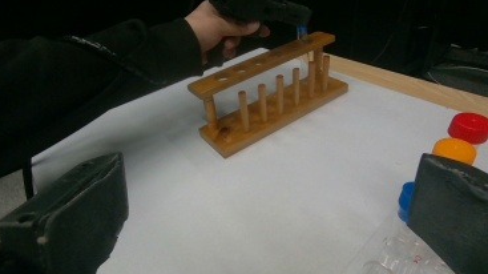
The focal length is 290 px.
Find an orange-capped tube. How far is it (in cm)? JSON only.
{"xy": [452, 148], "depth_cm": 16.9}
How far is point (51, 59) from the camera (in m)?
0.282
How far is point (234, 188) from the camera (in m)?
0.334
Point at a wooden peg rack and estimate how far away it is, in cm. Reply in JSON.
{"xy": [233, 131], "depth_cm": 39.6}
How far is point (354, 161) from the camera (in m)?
0.342
